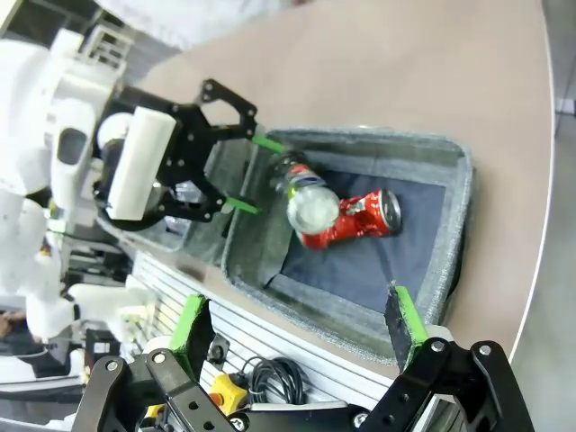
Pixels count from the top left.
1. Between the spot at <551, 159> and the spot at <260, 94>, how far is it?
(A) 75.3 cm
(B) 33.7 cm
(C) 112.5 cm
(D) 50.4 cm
D
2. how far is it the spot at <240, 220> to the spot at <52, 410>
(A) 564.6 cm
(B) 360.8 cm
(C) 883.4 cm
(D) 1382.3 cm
B
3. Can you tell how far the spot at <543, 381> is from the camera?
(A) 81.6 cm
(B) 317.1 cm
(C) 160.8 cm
A
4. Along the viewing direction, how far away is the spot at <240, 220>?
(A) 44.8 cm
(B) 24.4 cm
A
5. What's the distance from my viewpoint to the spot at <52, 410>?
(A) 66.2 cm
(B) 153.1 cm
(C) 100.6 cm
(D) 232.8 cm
D
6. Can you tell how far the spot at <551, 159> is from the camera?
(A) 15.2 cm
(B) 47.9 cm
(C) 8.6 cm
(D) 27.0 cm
D
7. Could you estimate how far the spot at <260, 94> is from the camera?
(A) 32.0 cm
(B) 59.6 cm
B
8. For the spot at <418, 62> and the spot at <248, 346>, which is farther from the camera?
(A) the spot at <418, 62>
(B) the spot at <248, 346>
B
